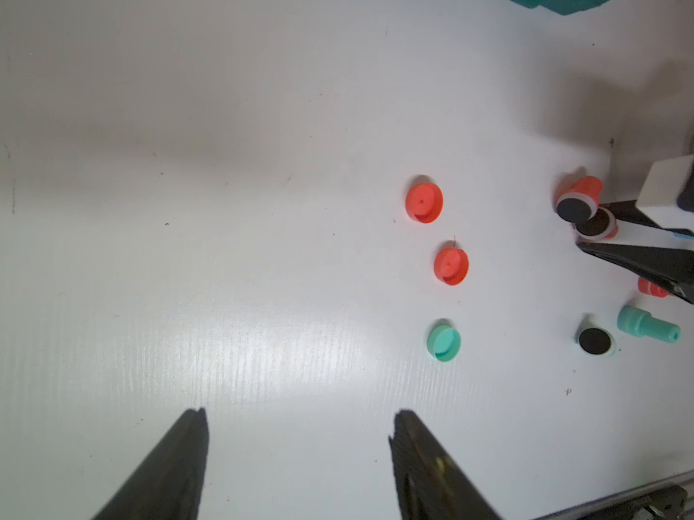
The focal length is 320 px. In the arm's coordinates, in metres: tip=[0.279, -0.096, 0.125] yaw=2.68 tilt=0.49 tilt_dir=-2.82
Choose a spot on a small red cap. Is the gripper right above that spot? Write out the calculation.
Small red cap: pixel (425, 197)
Going straight down, the gripper lands at: (235, 307)
Offset right in the image ≈ 0.134 m
Offset up in the image ≈ 0.063 m
Image right, in the arm's axes = (cos(yaw), sin(yaw)) = (cos(2.68), sin(2.68)) = (-0.895, 0.445)
Image up, in the arm's axes = (-sin(yaw), cos(yaw)) = (-0.445, -0.895)
Move = offset right * image right + offset up * image up = 0.134 * (-0.895, 0.445) + 0.063 * (-0.445, -0.895) = (-0.148, 0.003) m
Target = tip + move = (0.279, -0.096) + (-0.148, 0.003) = (0.131, -0.093) m
Length of the move = sqrt((-0.148)^2 + 0.003^2) = 0.148 m
Lined up (within 0.02 m)? 0.148 >= 0.02, so no
